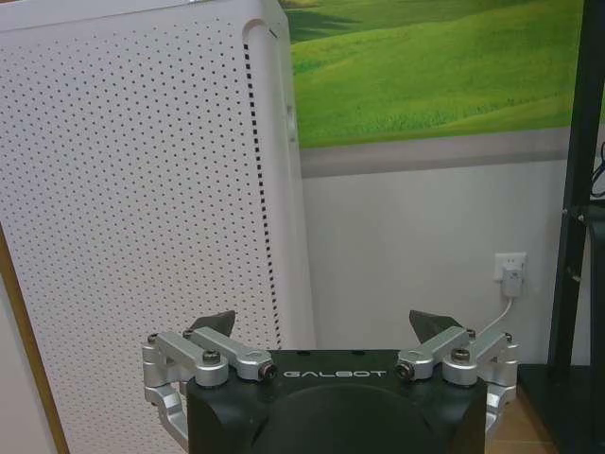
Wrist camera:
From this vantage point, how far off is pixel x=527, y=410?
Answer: The camera sees pixel x=527, y=410 at a depth of 107.3 centimeters.
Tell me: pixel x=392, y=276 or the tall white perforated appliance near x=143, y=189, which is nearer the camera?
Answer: For pixel x=392, y=276 versus the tall white perforated appliance near x=143, y=189, closer to the camera is the tall white perforated appliance near x=143, y=189.
